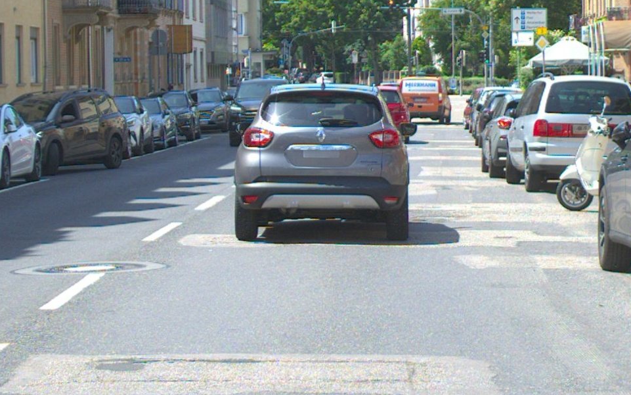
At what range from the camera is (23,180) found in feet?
122

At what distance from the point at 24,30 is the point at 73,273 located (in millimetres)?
41286

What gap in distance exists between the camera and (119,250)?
21744mm

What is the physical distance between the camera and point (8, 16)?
5737cm

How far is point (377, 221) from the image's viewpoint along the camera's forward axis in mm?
22393

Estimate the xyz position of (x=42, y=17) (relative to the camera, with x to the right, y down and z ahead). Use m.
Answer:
(-7.57, -4.95, 62.40)

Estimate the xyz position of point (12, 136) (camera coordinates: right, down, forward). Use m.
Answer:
(-5.05, -1.01, 37.53)

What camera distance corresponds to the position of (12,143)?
3708 centimetres

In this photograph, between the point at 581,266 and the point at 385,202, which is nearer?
the point at 581,266

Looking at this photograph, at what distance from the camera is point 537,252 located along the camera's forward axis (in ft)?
69.7

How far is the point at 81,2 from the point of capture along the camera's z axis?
227 ft

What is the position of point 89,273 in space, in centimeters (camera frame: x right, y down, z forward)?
(-193, 64, 1930)

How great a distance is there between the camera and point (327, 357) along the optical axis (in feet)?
43.0

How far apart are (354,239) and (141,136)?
24.6 meters

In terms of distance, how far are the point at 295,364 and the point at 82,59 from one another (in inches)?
2248

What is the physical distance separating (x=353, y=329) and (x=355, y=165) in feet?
23.4

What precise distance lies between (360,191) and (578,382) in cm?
967

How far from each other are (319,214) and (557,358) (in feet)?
29.6

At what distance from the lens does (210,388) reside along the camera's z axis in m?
11.8
